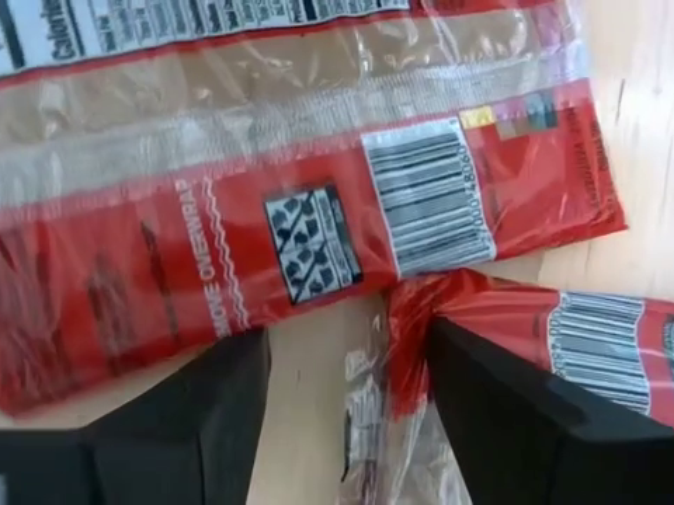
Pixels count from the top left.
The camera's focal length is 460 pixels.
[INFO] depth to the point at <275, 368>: 10 centimetres
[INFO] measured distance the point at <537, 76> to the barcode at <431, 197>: 5 centimetres
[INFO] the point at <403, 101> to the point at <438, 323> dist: 5 centimetres
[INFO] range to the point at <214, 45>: 10 centimetres
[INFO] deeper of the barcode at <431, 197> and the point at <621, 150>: the point at <621, 150>
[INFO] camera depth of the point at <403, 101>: 11 centimetres
